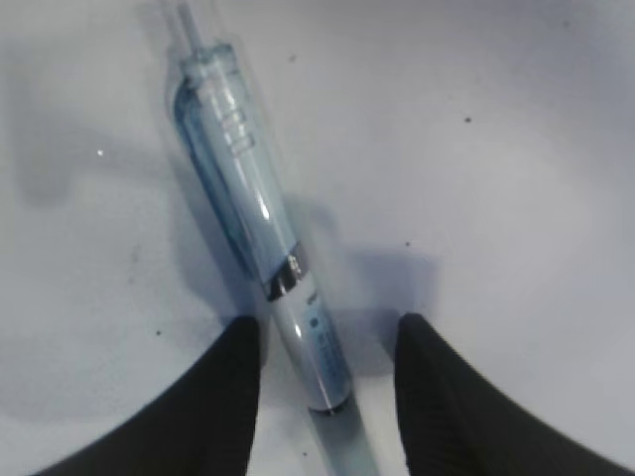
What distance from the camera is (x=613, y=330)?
0.411 ft

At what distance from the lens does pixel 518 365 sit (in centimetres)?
12.6

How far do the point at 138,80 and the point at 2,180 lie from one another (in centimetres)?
3.5

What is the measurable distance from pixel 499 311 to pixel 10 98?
11.7cm

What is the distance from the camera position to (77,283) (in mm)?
109

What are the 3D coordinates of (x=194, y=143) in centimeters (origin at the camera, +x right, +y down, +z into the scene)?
(-2.4, -1.5, 9.5)

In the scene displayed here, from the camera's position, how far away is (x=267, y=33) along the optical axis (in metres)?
0.095

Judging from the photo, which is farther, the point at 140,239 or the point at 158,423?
the point at 140,239

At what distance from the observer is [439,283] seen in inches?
4.59

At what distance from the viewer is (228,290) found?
113 mm

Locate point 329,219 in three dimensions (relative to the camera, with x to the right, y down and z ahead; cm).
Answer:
(0.3, -0.1, 10.9)

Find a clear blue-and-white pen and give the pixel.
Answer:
(260, 223)

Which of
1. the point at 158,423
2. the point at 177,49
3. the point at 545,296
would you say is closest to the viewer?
the point at 158,423

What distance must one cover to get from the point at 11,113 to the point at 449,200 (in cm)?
9.2

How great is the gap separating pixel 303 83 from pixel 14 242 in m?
0.070

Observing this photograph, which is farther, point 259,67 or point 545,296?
point 545,296

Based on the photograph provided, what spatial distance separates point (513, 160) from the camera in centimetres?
10.8

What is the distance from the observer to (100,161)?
0.101m
